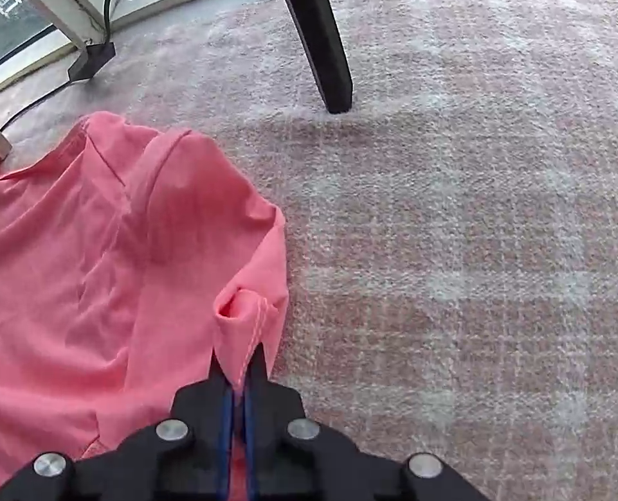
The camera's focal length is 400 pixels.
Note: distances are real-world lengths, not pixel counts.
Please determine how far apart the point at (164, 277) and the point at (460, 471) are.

5.5 in

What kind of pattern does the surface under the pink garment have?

A plaid or checked pattern.

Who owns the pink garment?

Can't tell from the photo.

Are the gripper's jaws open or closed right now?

Closed, pinching some fabric.

